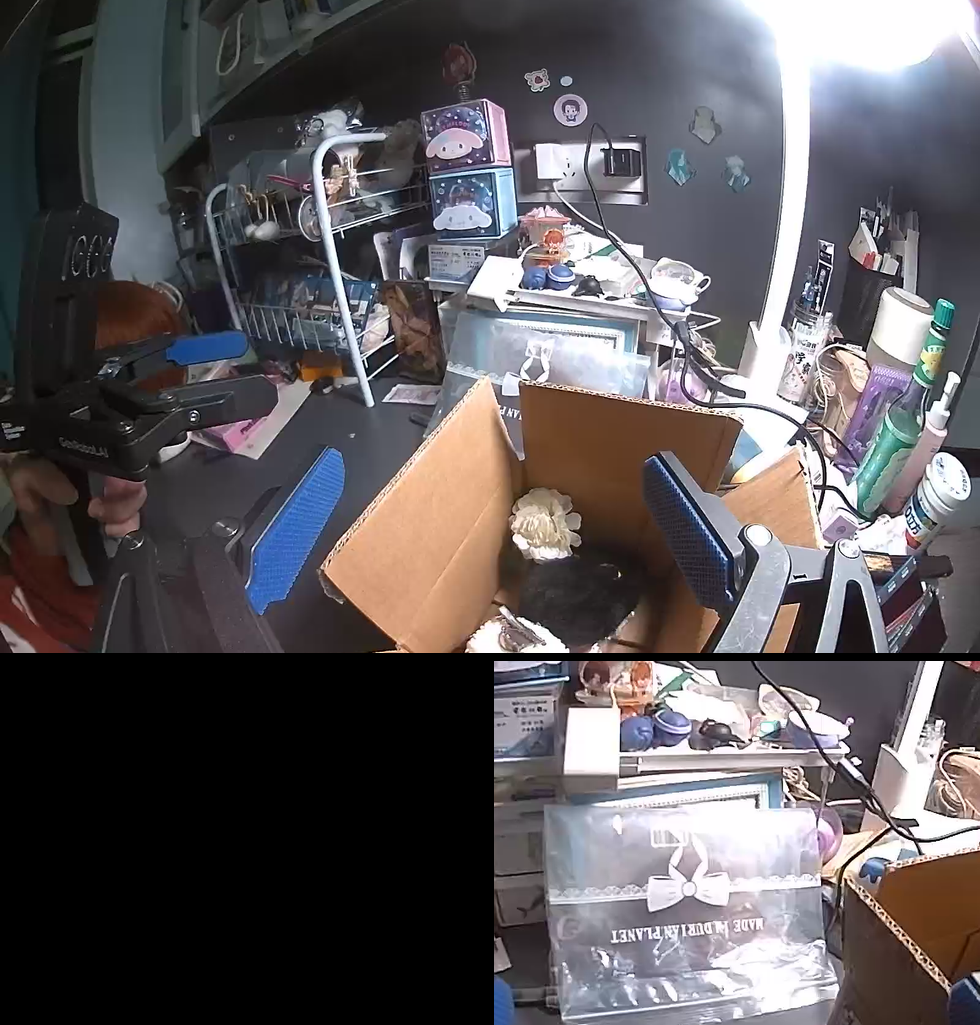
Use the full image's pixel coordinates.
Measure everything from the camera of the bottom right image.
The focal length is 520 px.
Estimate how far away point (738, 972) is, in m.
0.40
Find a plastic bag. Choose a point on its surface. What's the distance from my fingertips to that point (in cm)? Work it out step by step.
Where the fingertips would meet: at (730, 959), depth ≈ 13.1 cm
Plastic bag: at (687, 909), depth ≈ 40.1 cm
Ahead = object depth - fingertip depth = 40.1 - 13.1 = 27.0 cm
Right of the fingertips ≈ -3.4 cm
Down from the fingertips ≈ 3.2 cm
Distance = √(ahead² + right² + down²) = √(27.0² + (-3.4)² + 3.2²) = 27.4 cm
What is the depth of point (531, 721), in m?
0.38
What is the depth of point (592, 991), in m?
0.36
